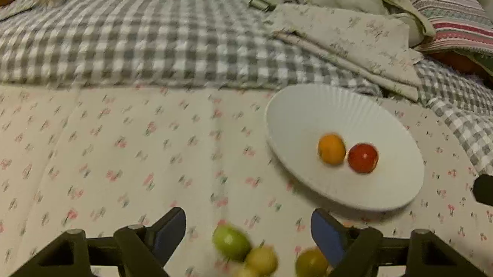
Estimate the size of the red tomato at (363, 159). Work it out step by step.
Actual size ≈ 3.8 cm
Edges: (363, 143), (363, 174)
Size in pixels = 174 − 143 = 31 px
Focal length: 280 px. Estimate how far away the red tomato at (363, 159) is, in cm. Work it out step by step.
Distance = focal length × actual size / size in pixels = 280 × 3.8 / 31 = 34.3 cm
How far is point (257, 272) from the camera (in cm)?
21.4
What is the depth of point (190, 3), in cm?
51.4
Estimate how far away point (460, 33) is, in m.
0.51
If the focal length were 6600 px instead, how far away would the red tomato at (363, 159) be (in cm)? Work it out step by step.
Distance = focal length × actual size / size in pixels = 6600 × 3.8 / 31 = 809.0 cm
